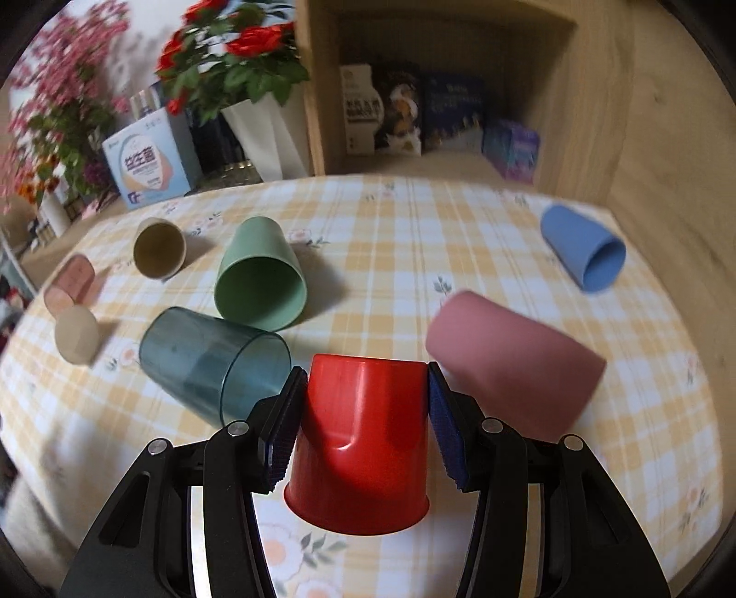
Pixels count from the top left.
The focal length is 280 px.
> Distance of the red cup at <361, 441> from the lens? Use inches. Roughly is fine.
3 inches
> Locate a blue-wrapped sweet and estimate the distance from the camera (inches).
I can't answer that: there isn't a blue-wrapped sweet in the photo.
